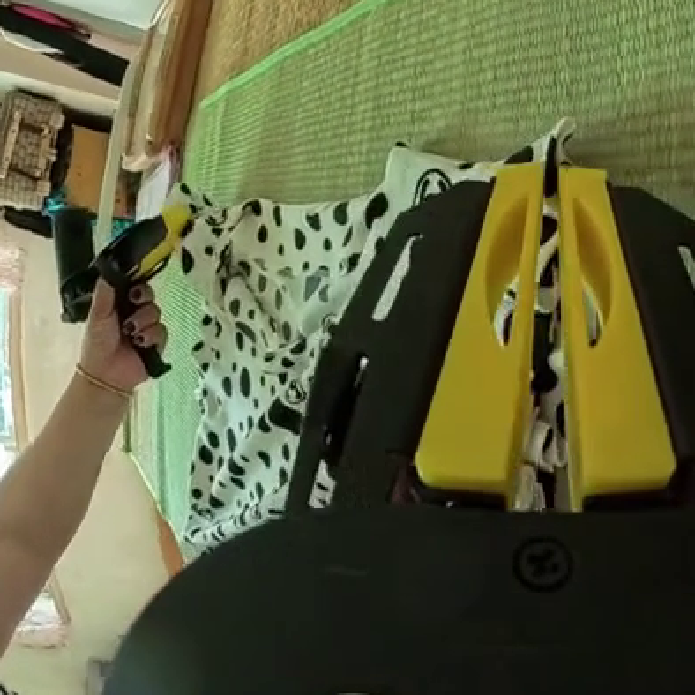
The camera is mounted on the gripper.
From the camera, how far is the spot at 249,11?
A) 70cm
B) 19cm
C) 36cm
A)
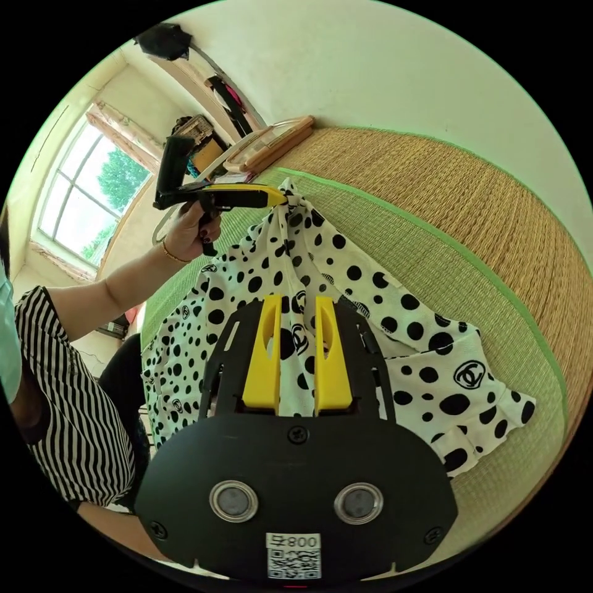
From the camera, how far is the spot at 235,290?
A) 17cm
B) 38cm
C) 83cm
B)
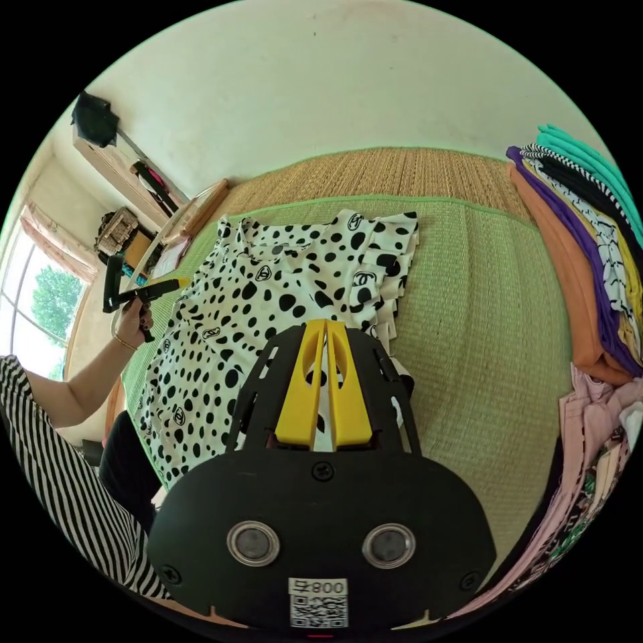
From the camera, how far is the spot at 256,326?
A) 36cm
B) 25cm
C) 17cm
A)
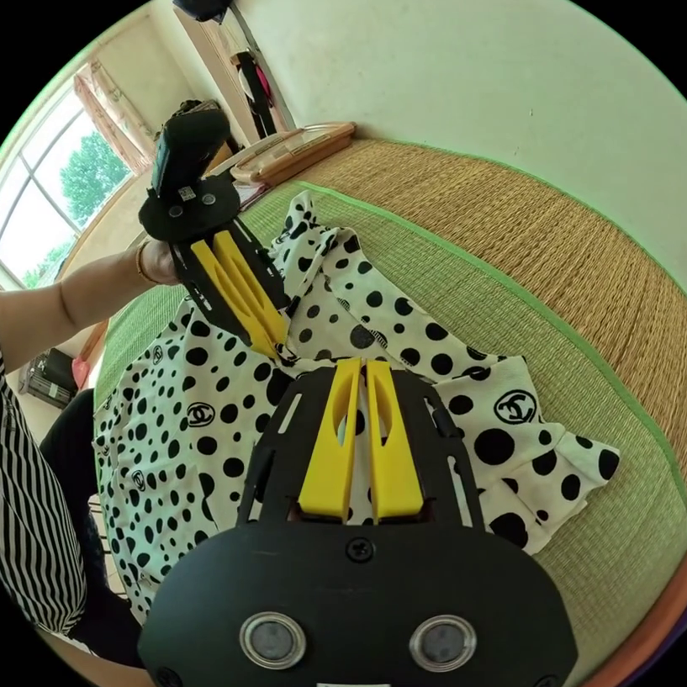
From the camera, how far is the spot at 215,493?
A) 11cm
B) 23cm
B)
